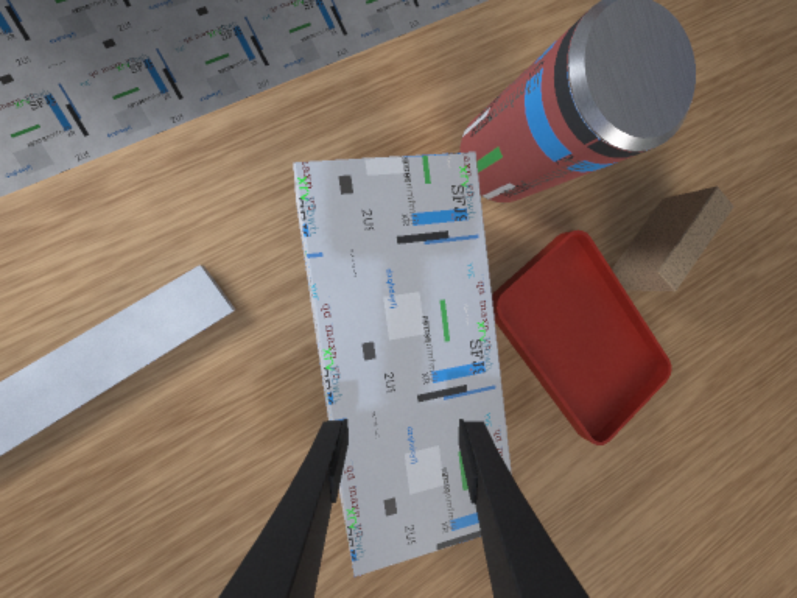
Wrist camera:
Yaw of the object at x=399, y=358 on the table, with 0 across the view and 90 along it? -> 82°
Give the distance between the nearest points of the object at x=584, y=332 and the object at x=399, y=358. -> 40 mm
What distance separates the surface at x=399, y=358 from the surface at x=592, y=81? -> 143 mm
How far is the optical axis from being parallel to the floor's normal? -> 14°
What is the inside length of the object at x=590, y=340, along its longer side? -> 144 mm
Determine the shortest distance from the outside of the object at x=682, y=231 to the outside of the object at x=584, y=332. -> 6 mm
